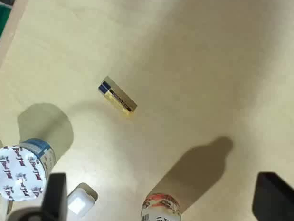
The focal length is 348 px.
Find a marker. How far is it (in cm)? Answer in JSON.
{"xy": [118, 99], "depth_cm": 54.5}
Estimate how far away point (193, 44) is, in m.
0.510
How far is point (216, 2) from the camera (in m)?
0.485
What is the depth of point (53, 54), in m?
0.559
